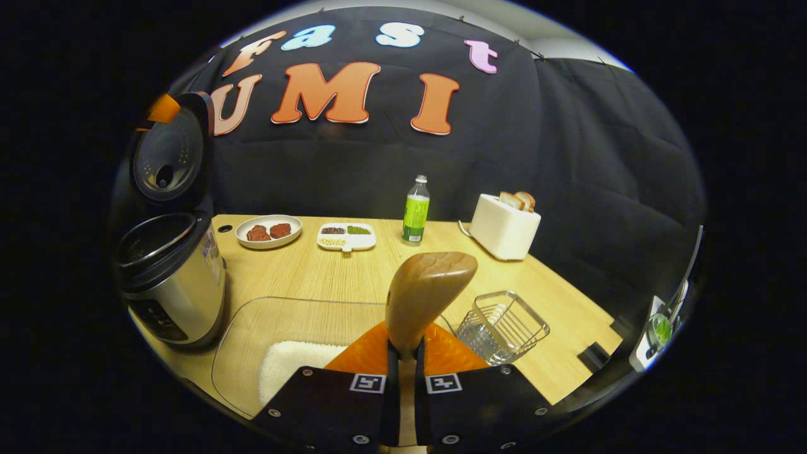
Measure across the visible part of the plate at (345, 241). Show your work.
Actual span ≈ 16.2 cm
Opposite edges: (317, 237), (375, 237)
Apparent span = 375 − 317 = 58 px
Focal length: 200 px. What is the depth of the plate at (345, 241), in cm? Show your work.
Distance from the camera = focal length × actual span ÷ apparent span = 200 × 16.2 ÷ 58 = 55.9 cm
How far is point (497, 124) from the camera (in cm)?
69.9
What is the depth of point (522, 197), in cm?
54.3
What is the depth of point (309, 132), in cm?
57.3
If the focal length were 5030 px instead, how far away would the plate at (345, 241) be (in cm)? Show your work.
Distance from the camera = focal length × actual span ÷ apparent span = 5030 × 16.2 ÷ 58 = 1404.9 cm
